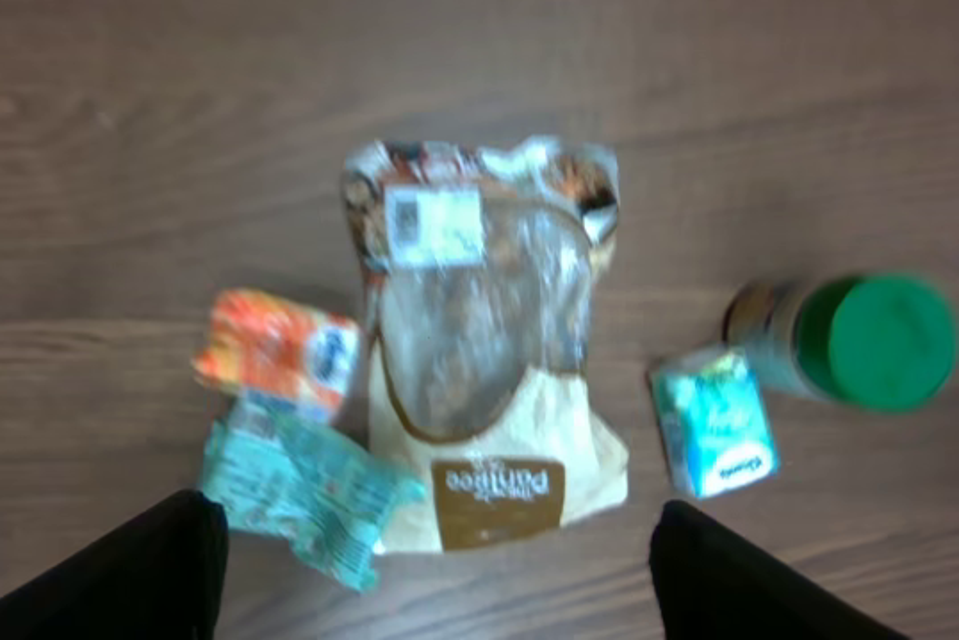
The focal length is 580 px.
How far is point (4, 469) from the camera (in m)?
0.32
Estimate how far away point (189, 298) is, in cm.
32.2
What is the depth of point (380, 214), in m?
0.30
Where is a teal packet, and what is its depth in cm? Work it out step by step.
Location: (722, 453)
Endpoints: (691, 355), (731, 488)
Apparent size = √((731 - 691)² + (488 - 355)²) = 139 px
Physical size ≈ 7.8 cm
Distance = focal length · physical size / apparent size = 580 · 7.8 / 139 = 32.5 cm
